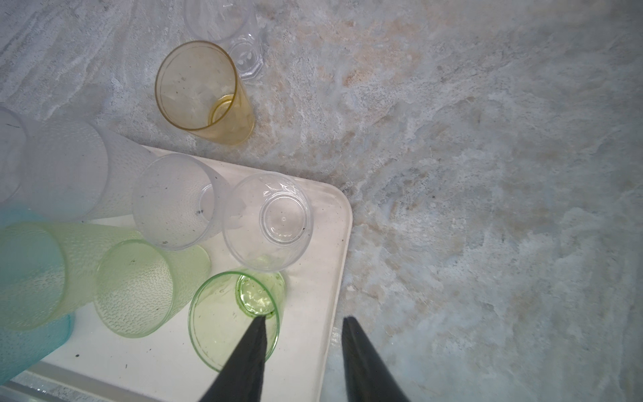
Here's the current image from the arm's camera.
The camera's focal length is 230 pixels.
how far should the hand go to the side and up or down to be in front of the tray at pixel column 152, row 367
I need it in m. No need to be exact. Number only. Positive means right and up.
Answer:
-0.17, -0.19
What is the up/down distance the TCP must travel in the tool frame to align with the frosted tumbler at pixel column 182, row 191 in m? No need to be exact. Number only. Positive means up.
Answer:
+0.01
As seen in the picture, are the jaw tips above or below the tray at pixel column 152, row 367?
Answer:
above
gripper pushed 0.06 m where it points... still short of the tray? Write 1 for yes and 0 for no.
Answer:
1
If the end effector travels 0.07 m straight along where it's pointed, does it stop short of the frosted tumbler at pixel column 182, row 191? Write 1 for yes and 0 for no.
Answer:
1
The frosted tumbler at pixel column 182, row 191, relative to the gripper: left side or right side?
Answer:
left
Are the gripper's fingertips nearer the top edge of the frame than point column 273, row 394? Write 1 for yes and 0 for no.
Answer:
1
